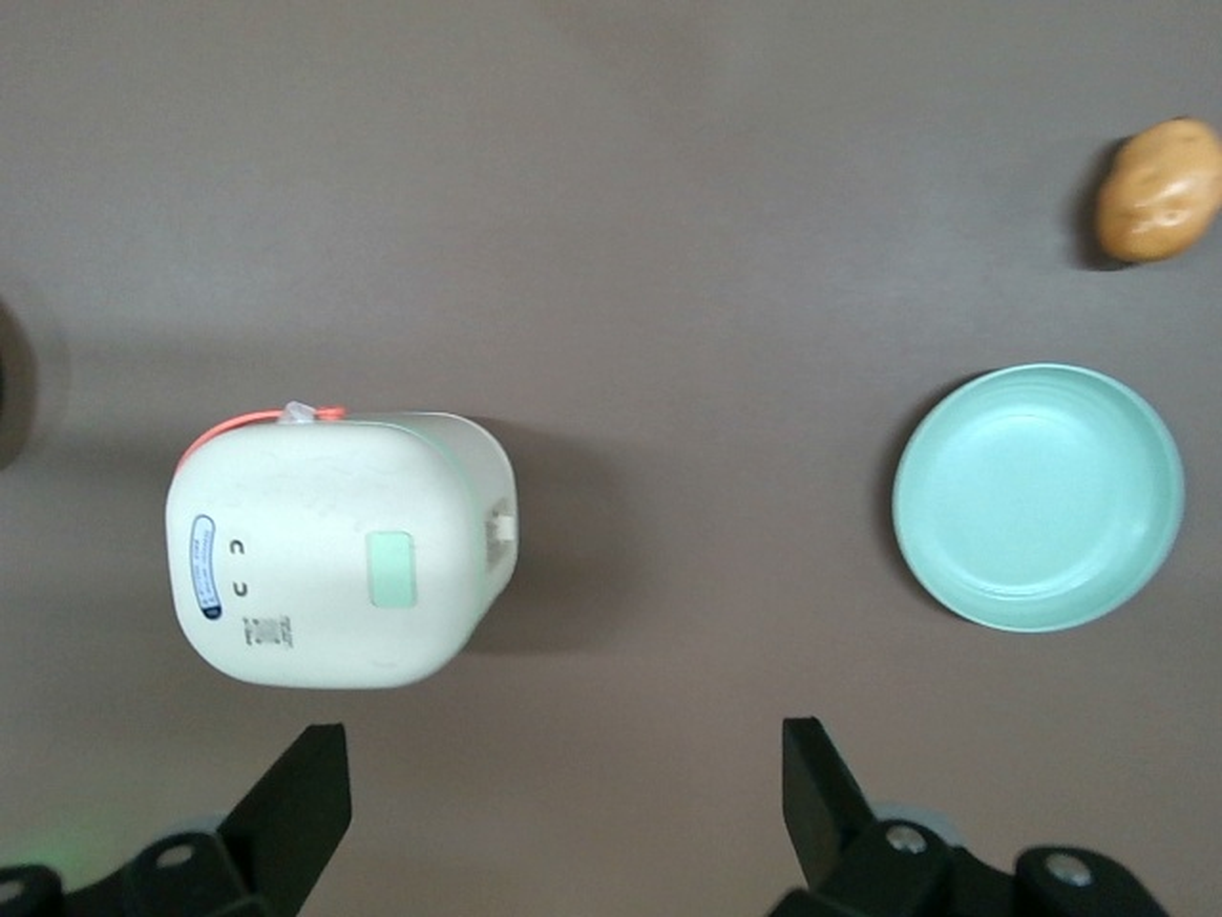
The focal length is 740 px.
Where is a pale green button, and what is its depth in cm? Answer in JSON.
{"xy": [388, 549], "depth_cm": 41.0}
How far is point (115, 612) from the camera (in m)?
0.632
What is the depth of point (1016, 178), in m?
0.523
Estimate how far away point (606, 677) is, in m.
0.602
